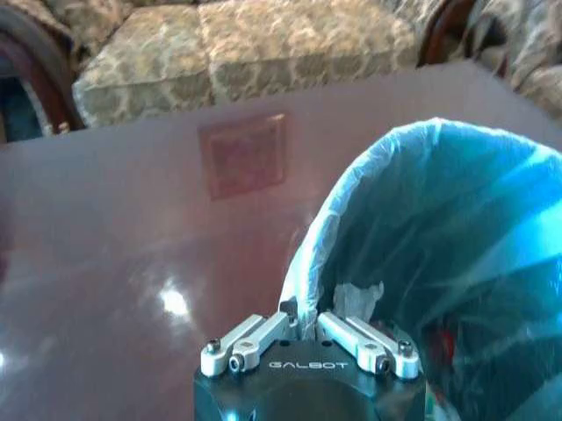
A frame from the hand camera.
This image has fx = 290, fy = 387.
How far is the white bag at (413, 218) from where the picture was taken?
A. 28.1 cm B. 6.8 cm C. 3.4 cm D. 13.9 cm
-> A. 28.1 cm
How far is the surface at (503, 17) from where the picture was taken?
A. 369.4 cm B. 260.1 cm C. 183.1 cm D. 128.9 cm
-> D. 128.9 cm
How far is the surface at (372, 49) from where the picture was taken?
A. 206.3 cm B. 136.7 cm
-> B. 136.7 cm
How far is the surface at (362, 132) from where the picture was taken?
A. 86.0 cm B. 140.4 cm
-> A. 86.0 cm
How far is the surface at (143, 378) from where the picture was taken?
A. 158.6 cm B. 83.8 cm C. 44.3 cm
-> C. 44.3 cm
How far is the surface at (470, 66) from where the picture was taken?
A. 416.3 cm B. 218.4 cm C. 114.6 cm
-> C. 114.6 cm
